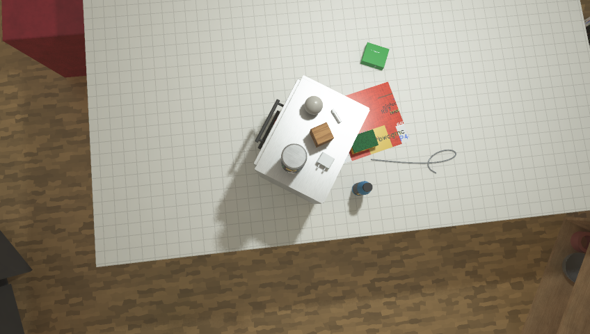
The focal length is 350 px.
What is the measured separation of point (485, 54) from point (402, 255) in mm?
1094

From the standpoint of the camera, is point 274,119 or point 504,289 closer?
point 274,119

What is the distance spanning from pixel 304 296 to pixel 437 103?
1194 mm

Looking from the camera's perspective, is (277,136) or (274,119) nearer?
(277,136)

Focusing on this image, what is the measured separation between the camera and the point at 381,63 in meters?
1.302

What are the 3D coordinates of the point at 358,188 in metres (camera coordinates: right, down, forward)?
(0.211, 0.073, 1.171)

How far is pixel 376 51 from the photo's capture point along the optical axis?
4.285ft

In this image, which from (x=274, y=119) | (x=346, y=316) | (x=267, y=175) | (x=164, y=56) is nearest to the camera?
(x=267, y=175)

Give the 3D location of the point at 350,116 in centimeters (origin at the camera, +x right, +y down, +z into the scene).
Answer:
(16.1, -14.7, 102.6)

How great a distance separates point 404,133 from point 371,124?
12.8 centimetres

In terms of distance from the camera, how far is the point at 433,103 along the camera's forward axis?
1324 millimetres

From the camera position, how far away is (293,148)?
0.885 metres

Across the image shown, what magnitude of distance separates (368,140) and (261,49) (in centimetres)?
52.3

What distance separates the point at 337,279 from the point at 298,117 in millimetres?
1183

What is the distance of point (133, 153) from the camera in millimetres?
1259

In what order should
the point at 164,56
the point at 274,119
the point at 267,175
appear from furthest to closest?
1. the point at 164,56
2. the point at 274,119
3. the point at 267,175

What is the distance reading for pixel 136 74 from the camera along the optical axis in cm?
129.0

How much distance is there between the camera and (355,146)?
1254mm

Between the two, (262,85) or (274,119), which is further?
(262,85)

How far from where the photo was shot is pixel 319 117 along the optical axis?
40.22 inches

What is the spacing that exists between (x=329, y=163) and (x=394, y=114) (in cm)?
45.9

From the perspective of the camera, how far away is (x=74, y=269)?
185.9cm

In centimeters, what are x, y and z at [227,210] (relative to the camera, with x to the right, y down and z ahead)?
(-24.1, 15.4, 125.0)
